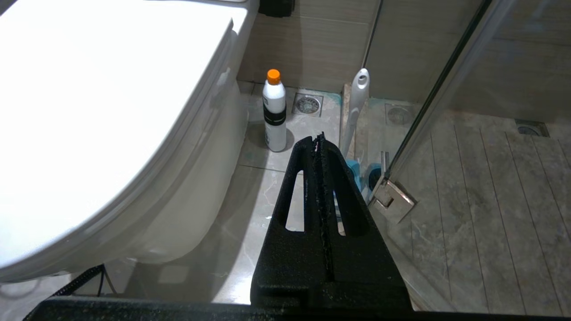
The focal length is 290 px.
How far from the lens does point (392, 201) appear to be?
1.478 feet

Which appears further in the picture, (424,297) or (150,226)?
(424,297)

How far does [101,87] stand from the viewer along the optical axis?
0.41 meters

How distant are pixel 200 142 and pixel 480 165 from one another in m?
0.38

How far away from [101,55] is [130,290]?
0.51 meters

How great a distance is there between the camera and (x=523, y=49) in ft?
0.79

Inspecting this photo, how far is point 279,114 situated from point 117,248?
45.1cm

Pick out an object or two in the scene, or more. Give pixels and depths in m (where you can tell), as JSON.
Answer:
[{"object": "glass shower door", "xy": [428, 107]}, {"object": "orange cap", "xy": [274, 76], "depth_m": 0.648}]

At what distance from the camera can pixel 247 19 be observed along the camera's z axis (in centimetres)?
52.9

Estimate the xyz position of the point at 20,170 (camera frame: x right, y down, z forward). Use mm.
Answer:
(-312, 13, 337)

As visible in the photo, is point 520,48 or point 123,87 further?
point 123,87

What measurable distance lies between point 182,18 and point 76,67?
183mm

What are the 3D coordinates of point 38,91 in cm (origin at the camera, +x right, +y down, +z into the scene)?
(-35.2, -9.8, 40.8)

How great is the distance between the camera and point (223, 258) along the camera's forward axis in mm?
676

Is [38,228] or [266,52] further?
[266,52]

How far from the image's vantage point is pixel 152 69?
1.378 feet

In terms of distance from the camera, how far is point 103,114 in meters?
0.38

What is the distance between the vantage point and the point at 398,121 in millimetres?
427
